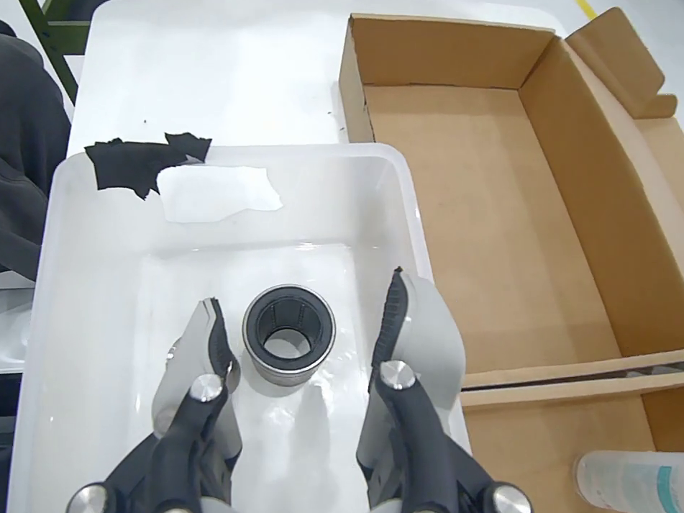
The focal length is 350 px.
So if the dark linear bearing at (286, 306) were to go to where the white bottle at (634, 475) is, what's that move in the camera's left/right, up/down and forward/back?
Right by 21.2 cm, down by 10.3 cm, back by 1.4 cm.
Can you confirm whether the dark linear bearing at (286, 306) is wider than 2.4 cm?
Yes.
